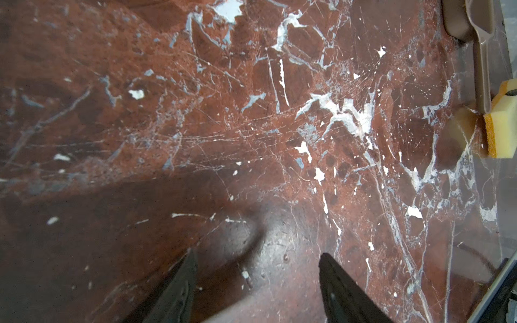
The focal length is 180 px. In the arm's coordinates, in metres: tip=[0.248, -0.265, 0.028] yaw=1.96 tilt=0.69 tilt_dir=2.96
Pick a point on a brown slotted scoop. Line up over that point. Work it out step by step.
Brown slotted scoop: at (467, 15)
Spot straight below the gripper: (242, 251)
Offset right in the image ≈ 0.276 m
Offset up in the image ≈ 0.228 m
Image right, in the arm's axes = (cos(yaw), sin(yaw)) = (cos(1.96), sin(1.96)) = (-0.379, 0.925)
Image up, in the arm's axes = (-sin(yaw), cos(yaw)) = (-0.925, -0.379)
Move = offset right · image right + offset up · image up = 0.276 · (-0.379, 0.925) + 0.228 · (-0.925, -0.379) = (-0.316, 0.169) m
Goal = tip + move = (0.248, -0.265) + (-0.316, 0.169) = (-0.068, -0.096) m
Length of the move = √((-0.316)² + 0.169²) = 0.358 m
Already lined up (within 0.02 m)? 0.358 ≥ 0.02, so no
